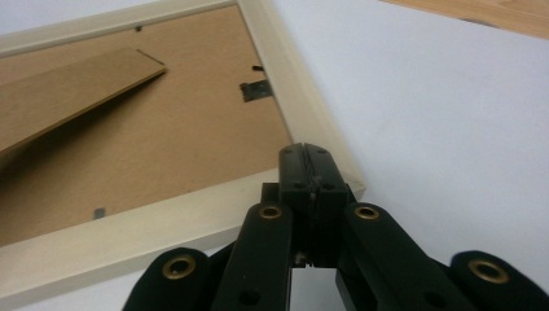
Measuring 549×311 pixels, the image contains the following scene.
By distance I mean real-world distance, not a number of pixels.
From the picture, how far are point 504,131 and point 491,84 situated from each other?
37 mm

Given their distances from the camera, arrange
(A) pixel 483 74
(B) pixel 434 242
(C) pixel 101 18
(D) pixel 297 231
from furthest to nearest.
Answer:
(C) pixel 101 18 → (A) pixel 483 74 → (B) pixel 434 242 → (D) pixel 297 231

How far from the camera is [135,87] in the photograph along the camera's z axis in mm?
192

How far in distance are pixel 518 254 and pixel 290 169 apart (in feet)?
0.373

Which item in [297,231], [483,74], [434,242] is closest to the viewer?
[297,231]

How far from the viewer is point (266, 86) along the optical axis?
0.185 meters

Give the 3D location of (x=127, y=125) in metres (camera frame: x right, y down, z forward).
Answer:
(-0.091, -0.020, 0.175)

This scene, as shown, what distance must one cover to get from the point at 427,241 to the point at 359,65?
121 millimetres

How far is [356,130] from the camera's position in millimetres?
165

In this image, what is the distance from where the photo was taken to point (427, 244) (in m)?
0.128

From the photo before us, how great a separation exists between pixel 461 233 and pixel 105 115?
0.693 ft

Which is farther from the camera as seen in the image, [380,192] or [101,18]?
[101,18]

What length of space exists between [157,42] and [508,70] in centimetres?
24.8

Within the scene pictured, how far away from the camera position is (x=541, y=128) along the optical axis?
0.155 metres

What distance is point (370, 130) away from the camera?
164 millimetres

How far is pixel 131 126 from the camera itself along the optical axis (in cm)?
17.5

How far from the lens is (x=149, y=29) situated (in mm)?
230

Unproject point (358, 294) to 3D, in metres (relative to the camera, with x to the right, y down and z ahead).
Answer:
(0.020, 0.033, 0.066)

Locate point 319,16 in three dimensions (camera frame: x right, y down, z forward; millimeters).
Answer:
(37, -113, 226)

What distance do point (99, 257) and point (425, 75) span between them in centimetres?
20.5

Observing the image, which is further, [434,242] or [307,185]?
[434,242]

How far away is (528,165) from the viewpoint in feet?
0.474

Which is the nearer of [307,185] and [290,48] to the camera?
[307,185]
